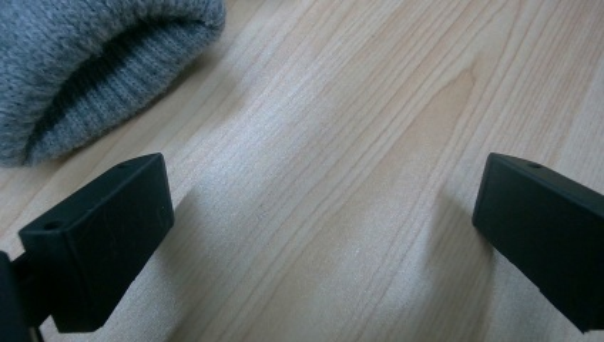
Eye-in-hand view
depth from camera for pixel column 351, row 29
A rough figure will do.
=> Roughly 13 centimetres
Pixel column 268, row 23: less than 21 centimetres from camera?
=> Yes
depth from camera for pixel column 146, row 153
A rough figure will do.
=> Roughly 10 centimetres
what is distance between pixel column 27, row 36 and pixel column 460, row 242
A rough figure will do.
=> Roughly 13 centimetres
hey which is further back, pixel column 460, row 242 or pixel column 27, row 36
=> Pixel column 460, row 242
